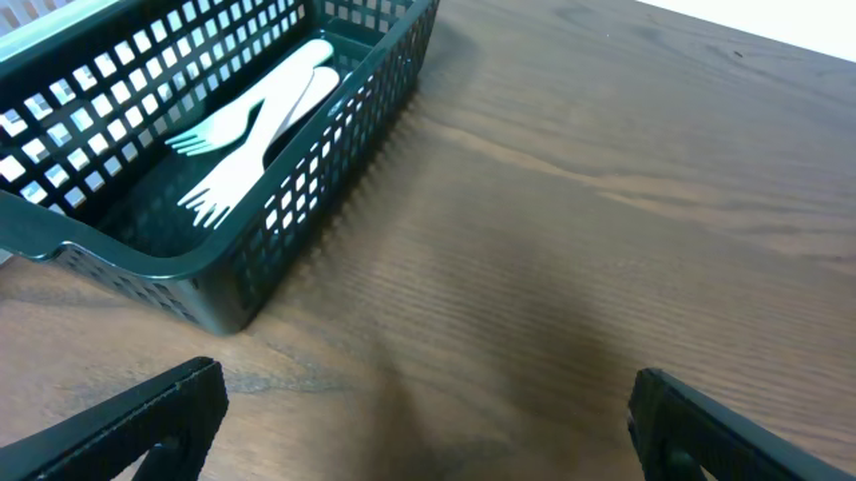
Q: Please report the distance between the lens and the black basket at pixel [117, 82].
A: roughly 21.5 cm
Q: Please tell me if, in the camera image, the end effector must shift up or down to be aimed at the black basket.
A: up
Q: Sideways move to line up with the black basket, please.
A: left by 15.5 cm
